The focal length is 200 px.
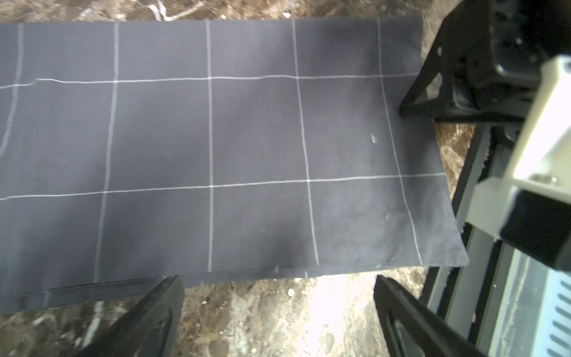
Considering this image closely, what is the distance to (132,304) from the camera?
15.3 centimetres

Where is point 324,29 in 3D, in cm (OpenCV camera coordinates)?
(4.6, -14.8, 21.8)

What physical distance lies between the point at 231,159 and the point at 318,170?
79 millimetres

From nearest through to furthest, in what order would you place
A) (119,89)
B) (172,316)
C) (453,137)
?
(172,316), (119,89), (453,137)

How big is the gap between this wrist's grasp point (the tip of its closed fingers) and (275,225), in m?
0.077

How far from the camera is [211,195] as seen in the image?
0.168m

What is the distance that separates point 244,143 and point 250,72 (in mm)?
70

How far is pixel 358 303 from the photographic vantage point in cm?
16.8

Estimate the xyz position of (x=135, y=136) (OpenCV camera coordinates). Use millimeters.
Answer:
(-126, -31, 172)

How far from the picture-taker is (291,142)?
185 mm

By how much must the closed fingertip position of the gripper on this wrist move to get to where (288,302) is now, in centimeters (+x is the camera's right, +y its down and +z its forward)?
(0.5, 4.7, 6.8)

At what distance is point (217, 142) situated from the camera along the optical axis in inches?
6.98

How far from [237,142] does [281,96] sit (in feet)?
0.199

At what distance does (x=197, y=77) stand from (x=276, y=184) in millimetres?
121

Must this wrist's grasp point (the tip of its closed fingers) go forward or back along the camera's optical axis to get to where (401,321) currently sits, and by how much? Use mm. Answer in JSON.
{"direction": "back", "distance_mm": 19}

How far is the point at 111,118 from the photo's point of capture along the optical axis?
0.173m

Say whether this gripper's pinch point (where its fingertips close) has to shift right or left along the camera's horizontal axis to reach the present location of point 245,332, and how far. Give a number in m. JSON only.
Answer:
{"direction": "left", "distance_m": 0.029}

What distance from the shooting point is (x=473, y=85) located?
11.9 cm

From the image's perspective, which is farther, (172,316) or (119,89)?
(119,89)

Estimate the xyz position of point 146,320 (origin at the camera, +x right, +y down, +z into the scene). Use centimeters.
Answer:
(-4.8, 4.9, 7.1)

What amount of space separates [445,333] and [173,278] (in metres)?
0.103

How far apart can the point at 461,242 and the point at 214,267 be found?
22.2 cm

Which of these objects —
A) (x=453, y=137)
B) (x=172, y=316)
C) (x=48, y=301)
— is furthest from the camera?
(x=453, y=137)

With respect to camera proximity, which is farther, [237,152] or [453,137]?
[453,137]

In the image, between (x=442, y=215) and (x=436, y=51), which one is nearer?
(x=436, y=51)

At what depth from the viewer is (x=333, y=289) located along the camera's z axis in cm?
16.8

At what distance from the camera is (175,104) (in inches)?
7.12
